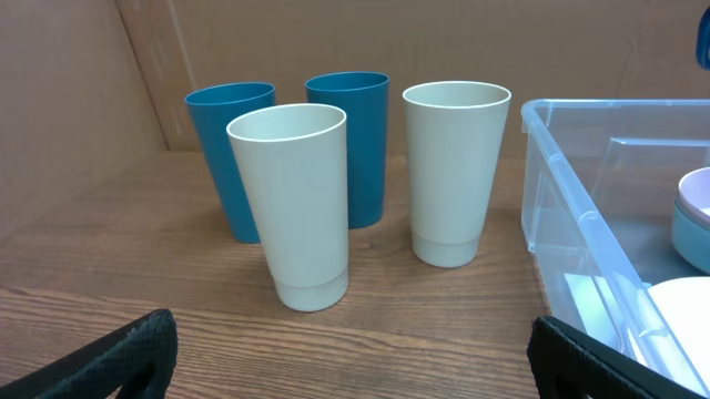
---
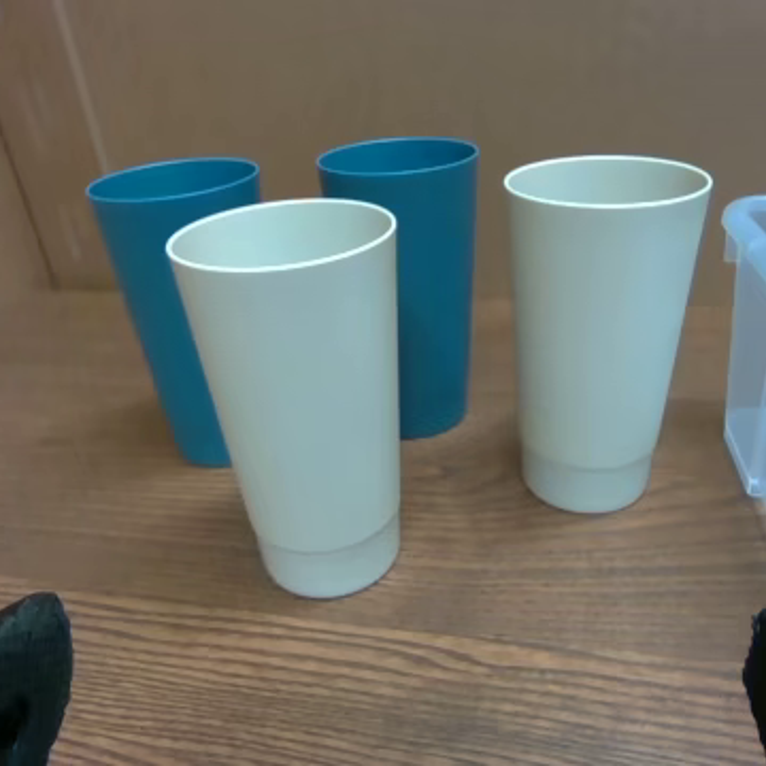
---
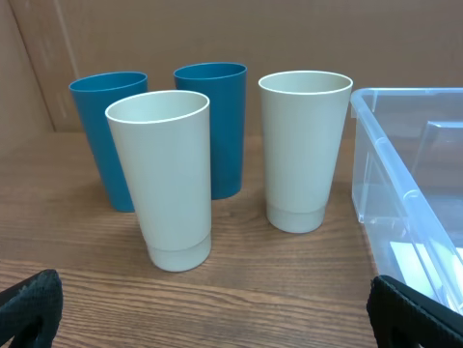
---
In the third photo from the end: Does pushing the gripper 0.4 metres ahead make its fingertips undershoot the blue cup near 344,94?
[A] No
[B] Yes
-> A
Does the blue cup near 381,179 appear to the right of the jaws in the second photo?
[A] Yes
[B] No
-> B
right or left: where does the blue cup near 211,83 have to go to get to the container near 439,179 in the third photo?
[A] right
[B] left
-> A
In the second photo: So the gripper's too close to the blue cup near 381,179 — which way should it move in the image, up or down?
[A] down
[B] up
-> A
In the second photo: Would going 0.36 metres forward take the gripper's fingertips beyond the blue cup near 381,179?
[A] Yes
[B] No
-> A
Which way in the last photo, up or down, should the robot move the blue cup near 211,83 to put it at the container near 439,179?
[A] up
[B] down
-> B
